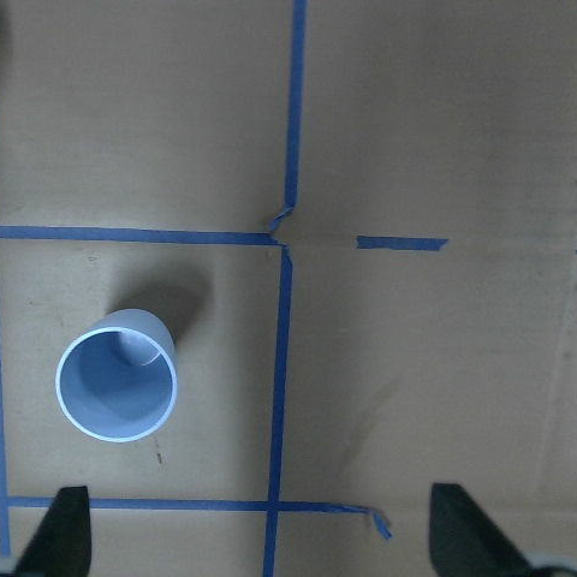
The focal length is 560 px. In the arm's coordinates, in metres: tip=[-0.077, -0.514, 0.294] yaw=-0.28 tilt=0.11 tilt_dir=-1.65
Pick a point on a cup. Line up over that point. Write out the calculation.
Cup: at (118, 382)
Spot straight below the gripper: (226, 282)
Error right in the picture ≈ -0.086 m
Error up in the picture ≈ -0.075 m
Picture right, in the arm's axes = (cos(yaw), sin(yaw)) = (cos(-0.28), sin(-0.28)) = (0.961, -0.276)
Picture up, in the arm's axes = (-sin(yaw), cos(yaw)) = (0.276, 0.961)
Move = error right × picture right + error up × picture up = -0.086 × (0.961, -0.276) + (-0.075) × (0.276, 0.961) = (-0.103, -0.048) m
New position = tip + move = (-0.077, -0.514) + (-0.103, -0.048) = (-0.180, -0.562) m
Length of the move = √((-0.103)² + (-0.048)²) = 0.114 m
Lined up already (within 0.02 m)? 0.114 ≥ 0.02, so no
